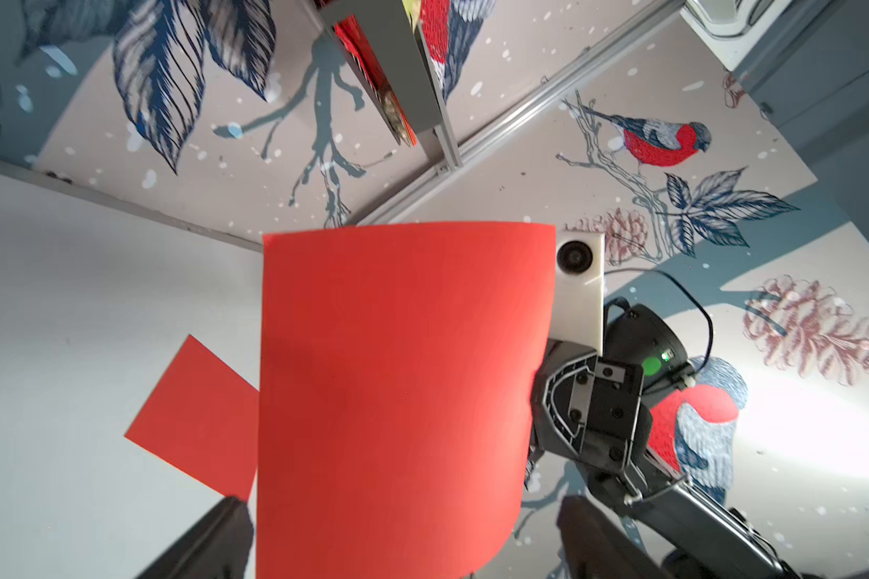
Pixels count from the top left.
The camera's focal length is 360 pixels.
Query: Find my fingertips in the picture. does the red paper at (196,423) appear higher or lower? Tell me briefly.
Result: In the picture, the red paper at (196,423) appears higher than the fingertips.
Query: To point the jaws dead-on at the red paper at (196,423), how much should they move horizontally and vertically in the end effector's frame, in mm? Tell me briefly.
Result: Shift 231 millimeters to the left and 193 millimeters down.
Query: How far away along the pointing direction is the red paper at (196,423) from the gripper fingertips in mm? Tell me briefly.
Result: 234 millimeters in the pointing direction.
